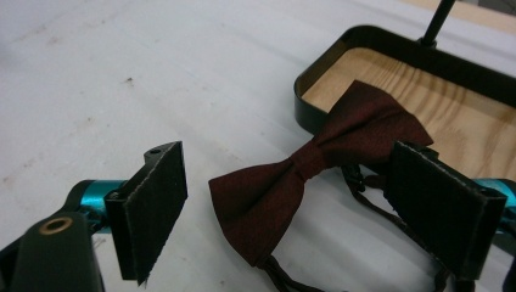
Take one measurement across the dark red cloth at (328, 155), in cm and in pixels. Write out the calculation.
Physical size ≈ 11.8 cm
Opposite edges: (224, 233), (398, 104)
Apparent size = √((398 - 224)² + (233 - 104)²) = 217 px
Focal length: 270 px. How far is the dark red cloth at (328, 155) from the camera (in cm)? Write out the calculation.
Distance from the camera = focal length · physical size / apparent size = 270 · 11.8 / 217 = 14.7 cm
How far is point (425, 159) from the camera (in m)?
0.081
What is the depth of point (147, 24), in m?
0.288
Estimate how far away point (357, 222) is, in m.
0.157
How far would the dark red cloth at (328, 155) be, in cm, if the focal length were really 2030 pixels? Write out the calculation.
Distance from the camera = focal length · physical size / apparent size = 2030 · 11.8 / 217 = 110.4 cm
